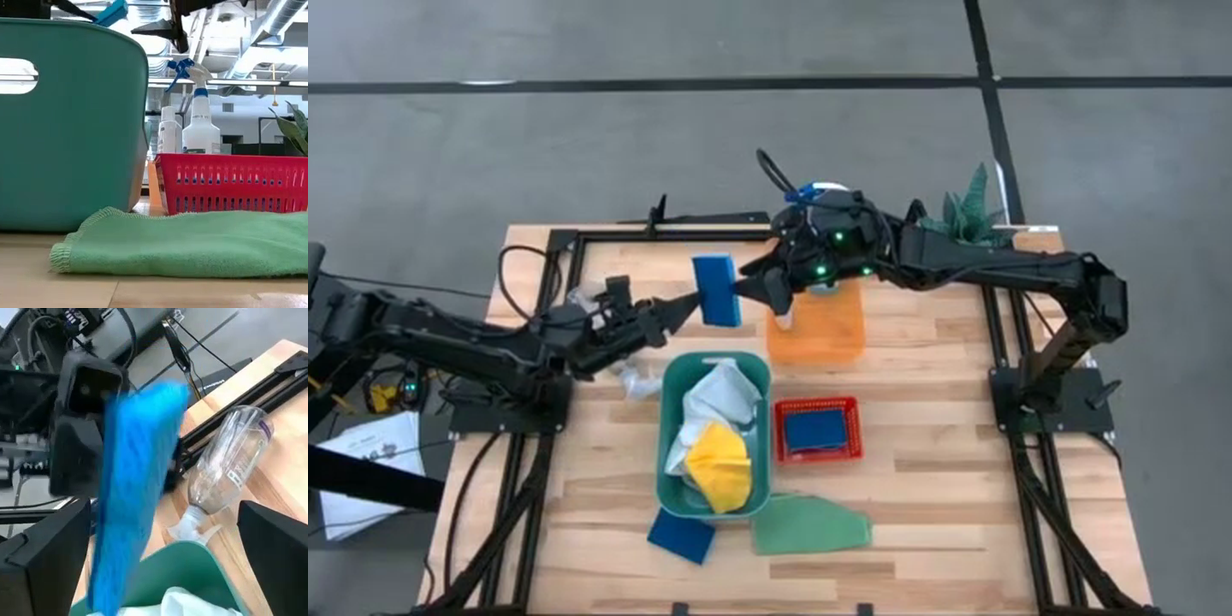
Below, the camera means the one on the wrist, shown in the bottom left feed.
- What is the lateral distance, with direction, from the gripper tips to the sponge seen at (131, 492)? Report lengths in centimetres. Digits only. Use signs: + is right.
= -1.4
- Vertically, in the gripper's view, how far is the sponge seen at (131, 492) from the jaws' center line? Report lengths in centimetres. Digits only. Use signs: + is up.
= 0.8
